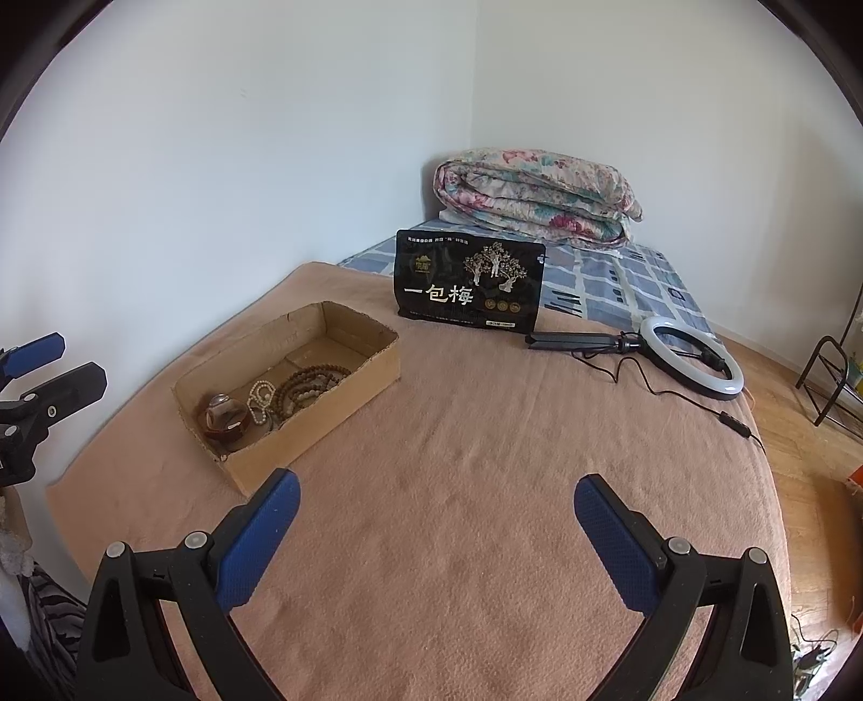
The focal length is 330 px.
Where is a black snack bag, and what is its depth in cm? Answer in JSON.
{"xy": [470, 281], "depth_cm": 50.6}
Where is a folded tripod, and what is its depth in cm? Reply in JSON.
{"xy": [691, 355], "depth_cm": 50.9}
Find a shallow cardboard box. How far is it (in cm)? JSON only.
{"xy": [344, 401], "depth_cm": 34.8}
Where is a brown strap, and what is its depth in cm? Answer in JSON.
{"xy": [224, 421], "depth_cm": 32.9}
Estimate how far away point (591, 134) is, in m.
1.088
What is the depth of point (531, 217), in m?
1.032
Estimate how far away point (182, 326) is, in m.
0.453
